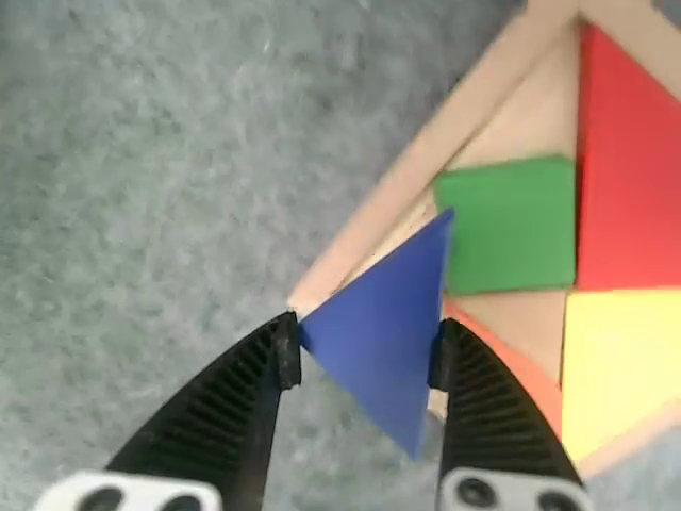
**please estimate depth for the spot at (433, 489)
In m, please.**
0.197 m

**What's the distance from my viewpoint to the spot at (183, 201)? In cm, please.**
15.7 cm

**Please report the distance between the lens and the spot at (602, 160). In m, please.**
0.129 m

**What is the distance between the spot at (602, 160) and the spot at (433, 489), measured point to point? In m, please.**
0.143 m

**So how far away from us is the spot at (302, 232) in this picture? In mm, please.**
156 mm

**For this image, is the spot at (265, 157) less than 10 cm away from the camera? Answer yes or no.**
no

